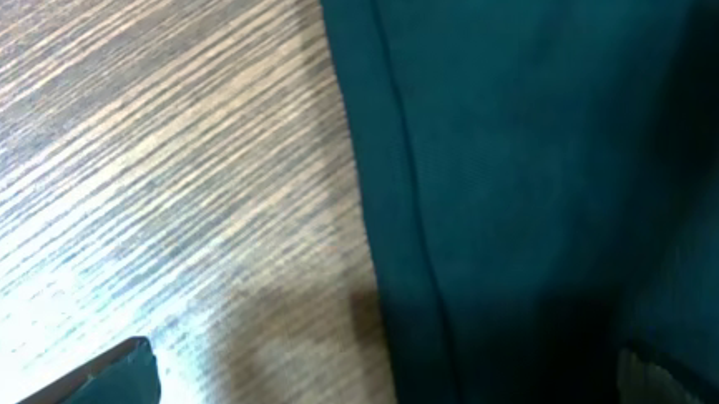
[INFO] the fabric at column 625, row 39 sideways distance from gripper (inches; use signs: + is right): +2
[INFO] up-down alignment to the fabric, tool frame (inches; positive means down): -2
